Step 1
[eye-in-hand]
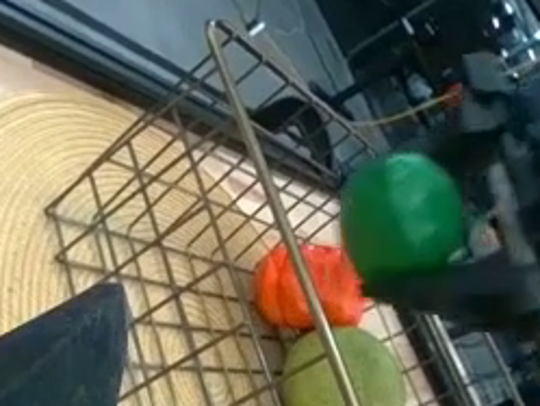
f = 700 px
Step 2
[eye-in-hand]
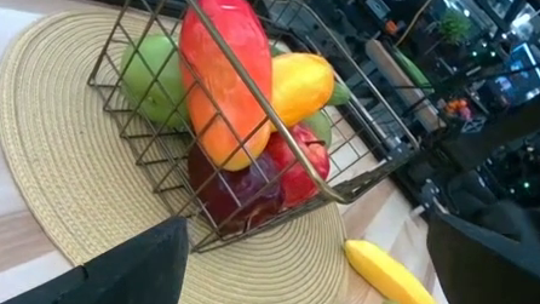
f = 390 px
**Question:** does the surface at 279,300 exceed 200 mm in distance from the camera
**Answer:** yes

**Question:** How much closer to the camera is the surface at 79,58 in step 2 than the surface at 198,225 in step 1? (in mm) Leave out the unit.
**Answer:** 153

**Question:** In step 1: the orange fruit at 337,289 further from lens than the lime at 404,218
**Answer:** yes

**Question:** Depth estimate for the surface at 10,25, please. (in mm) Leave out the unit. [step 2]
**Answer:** 281

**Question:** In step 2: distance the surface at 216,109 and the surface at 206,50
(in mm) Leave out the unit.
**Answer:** 35

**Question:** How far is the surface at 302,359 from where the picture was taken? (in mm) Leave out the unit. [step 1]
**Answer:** 438

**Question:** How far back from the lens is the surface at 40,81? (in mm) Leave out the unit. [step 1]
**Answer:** 387

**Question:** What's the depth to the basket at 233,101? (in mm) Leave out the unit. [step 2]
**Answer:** 237

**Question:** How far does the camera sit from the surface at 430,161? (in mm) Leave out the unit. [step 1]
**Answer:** 339

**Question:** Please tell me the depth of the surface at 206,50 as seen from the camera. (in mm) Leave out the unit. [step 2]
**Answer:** 235

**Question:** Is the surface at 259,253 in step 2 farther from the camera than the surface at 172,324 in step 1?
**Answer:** no

